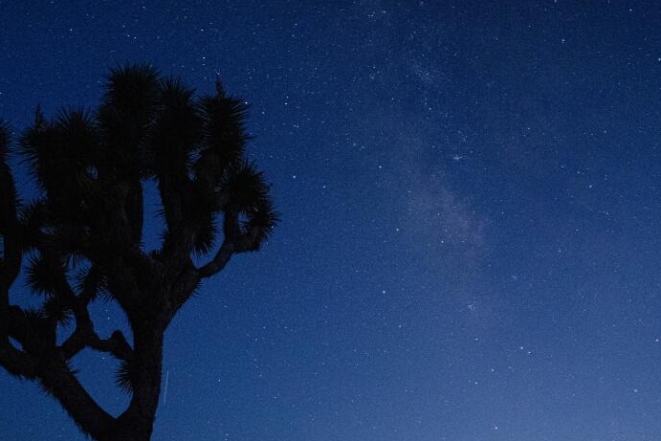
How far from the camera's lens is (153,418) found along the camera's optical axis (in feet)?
27.4

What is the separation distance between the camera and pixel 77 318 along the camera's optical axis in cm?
935

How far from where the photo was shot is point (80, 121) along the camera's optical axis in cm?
959

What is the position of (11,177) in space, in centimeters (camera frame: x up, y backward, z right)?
(71, -1009, -553)

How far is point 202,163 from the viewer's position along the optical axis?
9705 millimetres

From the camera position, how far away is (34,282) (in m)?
10.5

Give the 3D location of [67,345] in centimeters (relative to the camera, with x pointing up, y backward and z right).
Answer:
(-203, -900, -419)

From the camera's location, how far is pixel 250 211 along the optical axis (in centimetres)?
1075

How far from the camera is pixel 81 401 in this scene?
329 inches

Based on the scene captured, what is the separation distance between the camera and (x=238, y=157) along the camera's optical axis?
1056 centimetres

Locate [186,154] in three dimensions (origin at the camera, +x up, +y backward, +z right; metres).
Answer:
(1.14, -10.07, -2.53)

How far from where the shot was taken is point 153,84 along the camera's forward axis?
10.4m
